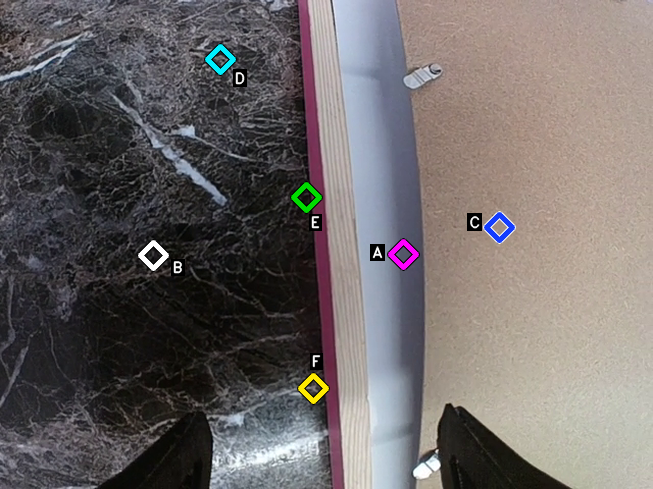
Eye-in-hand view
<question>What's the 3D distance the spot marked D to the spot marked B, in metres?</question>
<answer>approx. 0.109 meters</answer>
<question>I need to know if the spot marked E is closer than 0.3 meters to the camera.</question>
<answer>yes</answer>
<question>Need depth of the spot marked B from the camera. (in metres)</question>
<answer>approx. 0.145 meters</answer>
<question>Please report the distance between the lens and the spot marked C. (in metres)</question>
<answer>approx. 0.148 meters</answer>
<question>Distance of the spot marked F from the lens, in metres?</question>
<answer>approx. 0.158 meters</answer>
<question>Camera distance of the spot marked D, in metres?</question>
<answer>approx. 0.166 meters</answer>
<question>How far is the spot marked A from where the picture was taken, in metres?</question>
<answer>approx. 0.176 meters</answer>
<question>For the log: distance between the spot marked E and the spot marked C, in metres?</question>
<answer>approx. 0.094 meters</answer>
